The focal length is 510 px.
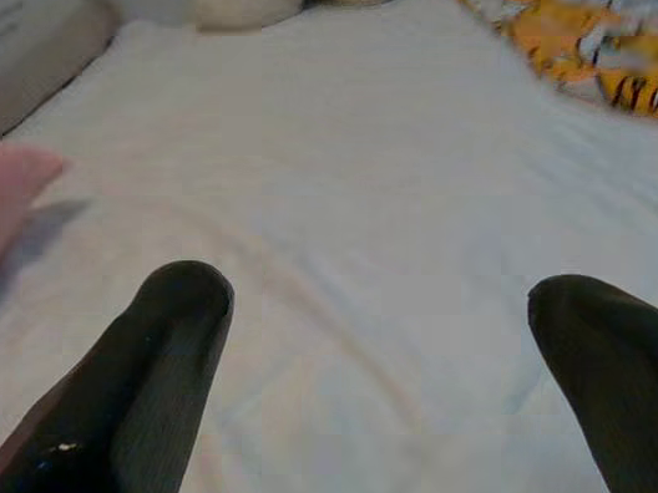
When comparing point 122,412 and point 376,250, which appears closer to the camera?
point 122,412

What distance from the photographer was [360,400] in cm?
32.6

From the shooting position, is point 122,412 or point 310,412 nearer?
point 122,412

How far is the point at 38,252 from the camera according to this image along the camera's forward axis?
49.7cm

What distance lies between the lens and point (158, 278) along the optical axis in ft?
0.30

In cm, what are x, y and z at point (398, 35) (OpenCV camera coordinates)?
(11.8, -35.9, 86.5)

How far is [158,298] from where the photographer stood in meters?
0.08

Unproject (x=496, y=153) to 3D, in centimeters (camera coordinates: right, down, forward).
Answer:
(17.7, -9.7, 53.0)

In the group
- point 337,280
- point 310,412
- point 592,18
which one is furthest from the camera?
point 592,18

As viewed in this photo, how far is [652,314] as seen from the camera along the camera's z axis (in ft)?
0.25

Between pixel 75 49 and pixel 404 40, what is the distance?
0.61 meters

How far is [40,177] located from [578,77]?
0.60 m

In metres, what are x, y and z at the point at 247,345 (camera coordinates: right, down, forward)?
(-0.059, 0.073, 0.371)

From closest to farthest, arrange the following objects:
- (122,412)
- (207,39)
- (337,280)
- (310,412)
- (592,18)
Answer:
(122,412)
(310,412)
(337,280)
(592,18)
(207,39)

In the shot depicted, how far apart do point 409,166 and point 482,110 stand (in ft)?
0.49

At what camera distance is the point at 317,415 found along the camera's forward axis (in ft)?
1.06

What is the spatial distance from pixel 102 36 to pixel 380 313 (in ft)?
3.21

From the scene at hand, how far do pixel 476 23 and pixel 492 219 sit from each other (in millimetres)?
558

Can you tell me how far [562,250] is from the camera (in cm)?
39.8

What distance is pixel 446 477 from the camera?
289mm

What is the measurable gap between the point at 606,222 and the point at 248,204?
331 mm

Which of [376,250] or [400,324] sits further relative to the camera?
[376,250]

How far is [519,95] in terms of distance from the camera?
0.63m
